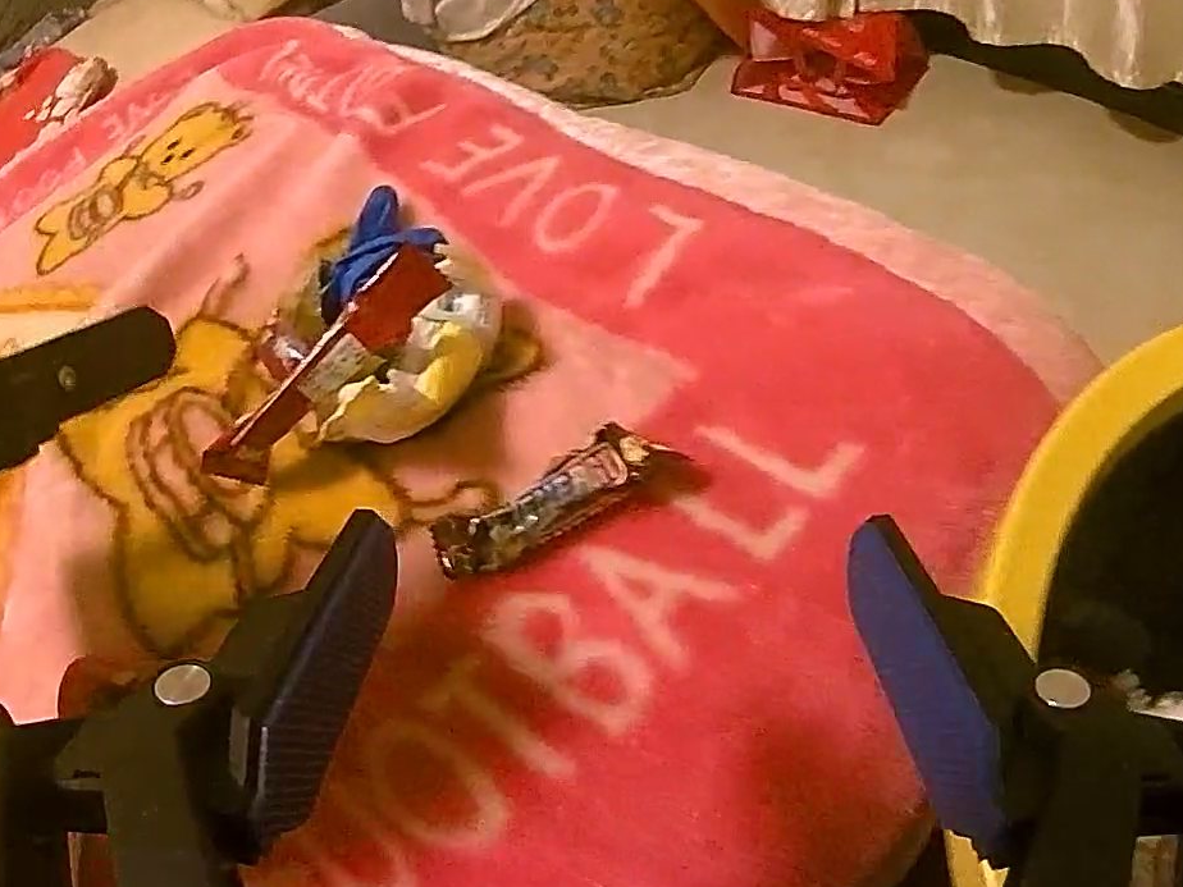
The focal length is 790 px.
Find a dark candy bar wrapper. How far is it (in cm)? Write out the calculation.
Pixel: (566, 501)
Edge pixels: (438, 562), (657, 445)
Size in the image = sqrt((657 - 438)^2 + (562 - 445)^2) = 248 px
True size ≈ 7.7 cm
Depth = focal length * true size / size in the image = 790 * 7.7 / 248 = 24.5 cm
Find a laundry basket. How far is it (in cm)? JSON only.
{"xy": [579, 14], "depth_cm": 134.1}
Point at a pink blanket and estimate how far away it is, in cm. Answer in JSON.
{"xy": [630, 641], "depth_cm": 21.1}
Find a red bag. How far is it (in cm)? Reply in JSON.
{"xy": [835, 65], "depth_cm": 135.9}
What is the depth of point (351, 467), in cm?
27.4
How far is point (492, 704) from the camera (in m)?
0.201
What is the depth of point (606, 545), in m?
0.234
